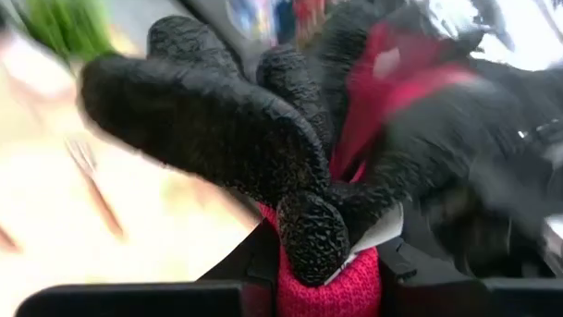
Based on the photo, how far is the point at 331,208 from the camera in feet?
0.22

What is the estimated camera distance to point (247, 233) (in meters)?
0.58

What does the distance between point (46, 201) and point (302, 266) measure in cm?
39.1

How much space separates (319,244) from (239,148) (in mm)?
28

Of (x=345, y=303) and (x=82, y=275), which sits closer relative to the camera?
(x=345, y=303)

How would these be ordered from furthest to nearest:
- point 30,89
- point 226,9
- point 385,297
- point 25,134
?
1. point 226,9
2. point 30,89
3. point 25,134
4. point 385,297

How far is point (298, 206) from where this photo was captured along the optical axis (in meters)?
0.07

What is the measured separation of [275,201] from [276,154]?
1.1 centimetres

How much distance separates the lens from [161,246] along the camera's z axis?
0.42m

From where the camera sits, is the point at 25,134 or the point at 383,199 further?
the point at 25,134

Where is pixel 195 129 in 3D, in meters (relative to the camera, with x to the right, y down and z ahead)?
(-0.019, -0.006, 0.066)

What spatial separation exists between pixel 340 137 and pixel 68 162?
16.96 inches

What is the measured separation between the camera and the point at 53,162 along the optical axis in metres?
0.38

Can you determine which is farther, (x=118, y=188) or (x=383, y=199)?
(x=118, y=188)

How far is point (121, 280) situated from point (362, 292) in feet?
1.22

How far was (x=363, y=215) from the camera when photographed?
0.07 metres

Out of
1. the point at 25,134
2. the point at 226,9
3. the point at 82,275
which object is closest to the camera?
the point at 82,275

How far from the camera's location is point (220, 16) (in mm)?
845

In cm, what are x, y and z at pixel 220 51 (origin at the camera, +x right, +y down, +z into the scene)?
(-1.5, -2.6, 7.2)

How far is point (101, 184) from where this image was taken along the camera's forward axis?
40.7cm

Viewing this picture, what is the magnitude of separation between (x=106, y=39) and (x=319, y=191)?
0.45 metres

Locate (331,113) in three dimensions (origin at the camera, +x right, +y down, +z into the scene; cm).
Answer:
(1.3, -1.2, 8.0)

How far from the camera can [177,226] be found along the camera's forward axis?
1.518 ft
